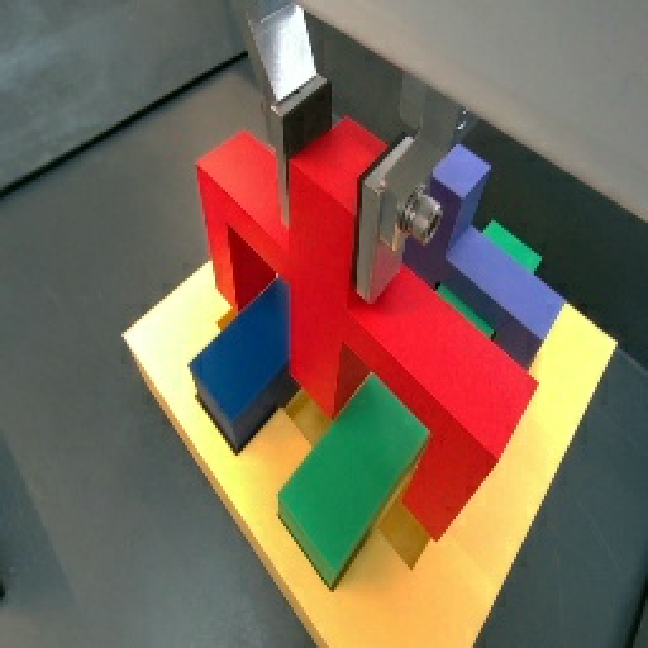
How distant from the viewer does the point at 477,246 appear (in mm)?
236

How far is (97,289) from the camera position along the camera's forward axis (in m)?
0.332

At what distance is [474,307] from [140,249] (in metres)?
0.282

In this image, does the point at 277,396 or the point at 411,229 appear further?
the point at 277,396

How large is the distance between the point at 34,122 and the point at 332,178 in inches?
15.60

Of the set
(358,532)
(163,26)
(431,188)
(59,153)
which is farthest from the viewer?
(163,26)

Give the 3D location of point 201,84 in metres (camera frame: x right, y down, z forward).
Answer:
(-0.138, -0.215, 0.469)

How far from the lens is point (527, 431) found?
23.1 centimetres

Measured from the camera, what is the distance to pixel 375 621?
185 millimetres

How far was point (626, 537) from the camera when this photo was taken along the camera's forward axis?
0.259 m

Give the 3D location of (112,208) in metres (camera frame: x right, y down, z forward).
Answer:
(-0.195, -0.082, 0.374)

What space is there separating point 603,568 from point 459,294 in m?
0.164

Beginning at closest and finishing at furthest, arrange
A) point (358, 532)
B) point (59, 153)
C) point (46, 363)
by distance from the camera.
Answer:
point (358, 532)
point (46, 363)
point (59, 153)

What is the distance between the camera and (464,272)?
227mm

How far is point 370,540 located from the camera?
0.660ft

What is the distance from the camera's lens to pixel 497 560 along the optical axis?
0.653 ft

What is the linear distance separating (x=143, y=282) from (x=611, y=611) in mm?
378

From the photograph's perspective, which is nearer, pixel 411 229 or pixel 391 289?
pixel 411 229

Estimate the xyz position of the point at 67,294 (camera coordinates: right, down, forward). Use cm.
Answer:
(-20.9, -1.8, 32.8)

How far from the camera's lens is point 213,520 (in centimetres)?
25.5

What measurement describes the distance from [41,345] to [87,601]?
0.509 feet

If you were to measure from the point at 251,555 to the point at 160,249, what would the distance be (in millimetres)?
217

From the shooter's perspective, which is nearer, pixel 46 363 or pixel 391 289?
pixel 391 289
